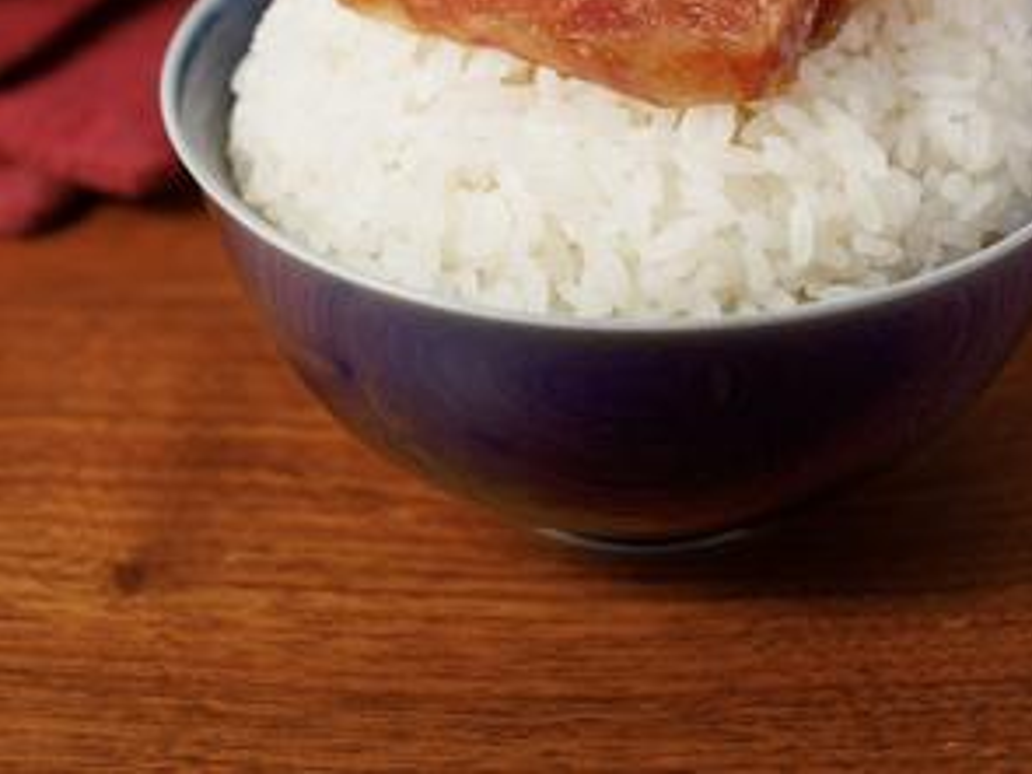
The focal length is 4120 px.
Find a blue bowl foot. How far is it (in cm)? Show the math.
Position in the image: (648, 541)
Endpoints: (540, 534), (753, 534)
Apparent span = 753 - 540 = 213 px
True span ≈ 2.6 cm
Depth = focal length × true span / apparent span = 4120 × 2.6 / 213 = 50.3 cm
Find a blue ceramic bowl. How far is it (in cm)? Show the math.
Position in the image: (638, 376)
Endpoints: (260, 306), (1023, 327)
Apparent span = √((1023 - 260)² + (327 - 306)²) = 763 px
True span ≈ 8.8 cm
Depth = focal length × true span / apparent span = 4120 × 8.8 / 763 = 47.5 cm
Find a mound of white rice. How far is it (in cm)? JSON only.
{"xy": [652, 173], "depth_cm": 46.8}
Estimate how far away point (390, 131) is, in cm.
48.1
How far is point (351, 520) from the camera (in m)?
0.517
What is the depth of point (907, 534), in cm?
50.9
